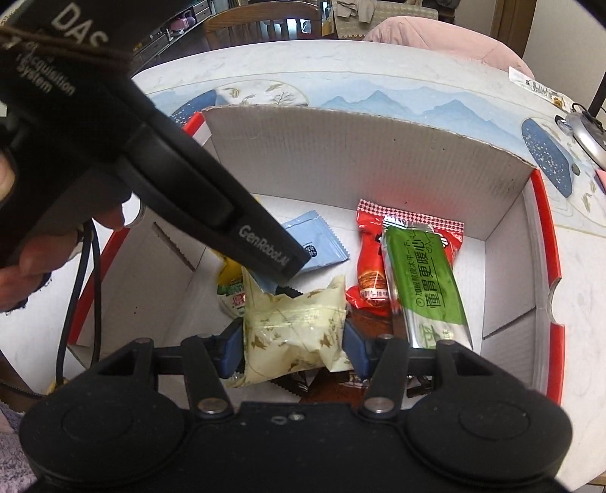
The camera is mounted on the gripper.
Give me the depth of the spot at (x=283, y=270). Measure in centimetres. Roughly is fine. About 11 centimetres.
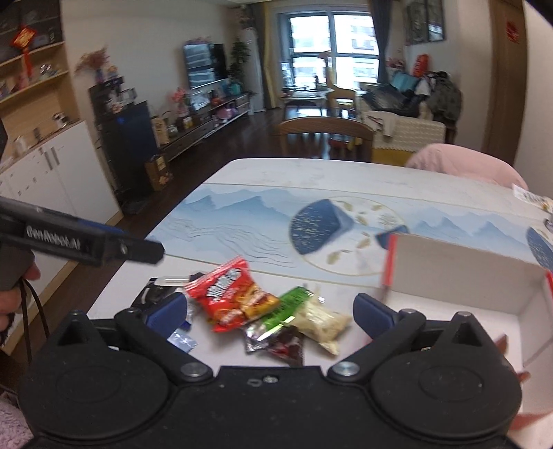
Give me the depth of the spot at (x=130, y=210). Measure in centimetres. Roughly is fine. About 206 centimetres.
